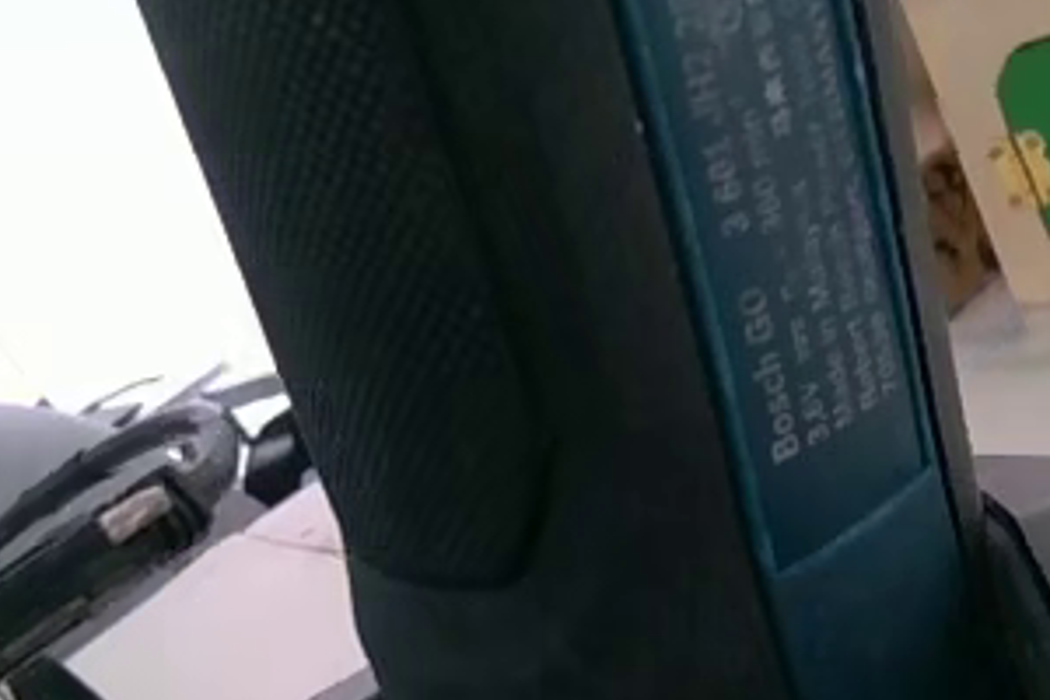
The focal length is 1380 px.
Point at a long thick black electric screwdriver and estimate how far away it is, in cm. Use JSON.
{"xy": [516, 5], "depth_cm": 5.4}
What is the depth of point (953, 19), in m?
0.464
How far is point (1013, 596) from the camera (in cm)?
7.2
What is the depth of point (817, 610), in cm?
6.5
